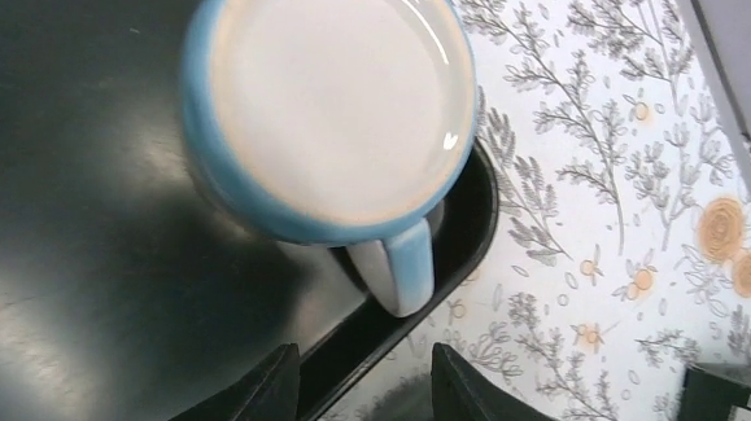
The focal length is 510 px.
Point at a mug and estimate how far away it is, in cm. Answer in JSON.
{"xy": [330, 91], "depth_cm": 12.8}
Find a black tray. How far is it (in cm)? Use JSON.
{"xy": [113, 301], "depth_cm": 20.1}
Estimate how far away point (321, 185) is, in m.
0.132
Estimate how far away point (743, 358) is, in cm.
33.2
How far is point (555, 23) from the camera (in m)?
0.249
